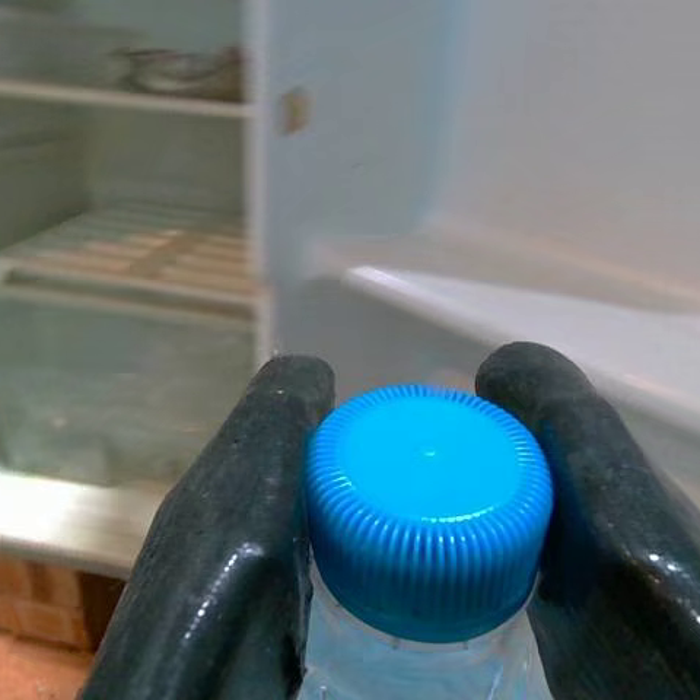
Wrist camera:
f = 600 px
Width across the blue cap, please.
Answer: 0.027 metres
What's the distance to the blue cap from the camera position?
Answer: 0.067 metres
